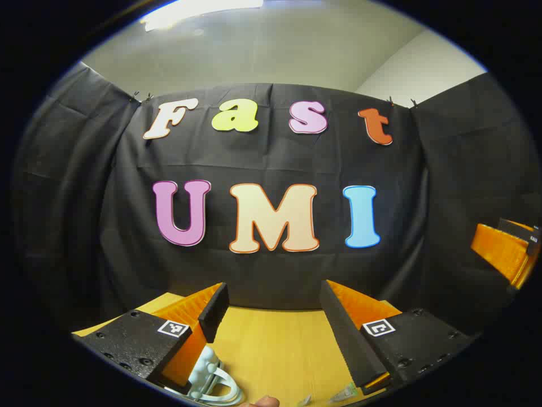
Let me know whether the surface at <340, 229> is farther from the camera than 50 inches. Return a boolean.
False

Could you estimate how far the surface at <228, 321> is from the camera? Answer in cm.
Looking through the camera, the surface at <228, 321> is about 52.2 centimetres away.

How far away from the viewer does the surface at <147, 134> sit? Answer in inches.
The z-distance from the camera to the surface at <147, 134> is 28.2 inches.

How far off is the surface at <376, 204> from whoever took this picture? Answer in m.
Looking through the camera, the surface at <376, 204> is about 0.673 metres away.

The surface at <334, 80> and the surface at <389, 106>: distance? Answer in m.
The surface at <389, 106> lies at a distance from the surface at <334, 80> of about 1.459 metres.

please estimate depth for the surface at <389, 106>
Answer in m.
In camera coordinates, the surface at <389, 106> has a depth of 0.753 metres.

